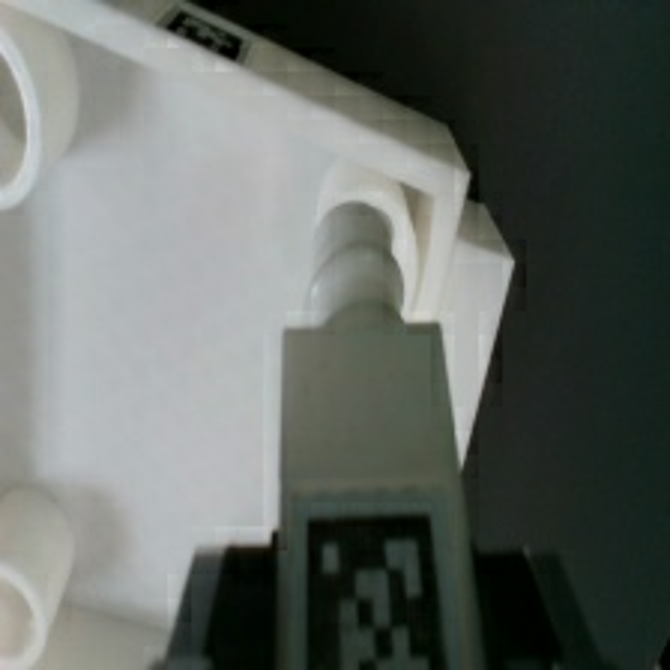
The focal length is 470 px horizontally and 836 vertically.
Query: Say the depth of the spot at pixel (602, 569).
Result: That's 22.9 centimetres.
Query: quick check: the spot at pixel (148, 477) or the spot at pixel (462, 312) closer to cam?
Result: The spot at pixel (462, 312) is closer.
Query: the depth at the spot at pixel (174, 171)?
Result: Approximately 16.5 centimetres.
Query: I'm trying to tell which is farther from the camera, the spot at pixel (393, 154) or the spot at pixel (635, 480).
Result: The spot at pixel (635, 480), by depth.
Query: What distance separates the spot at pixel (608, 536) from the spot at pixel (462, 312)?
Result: That's roughly 12.4 centimetres.
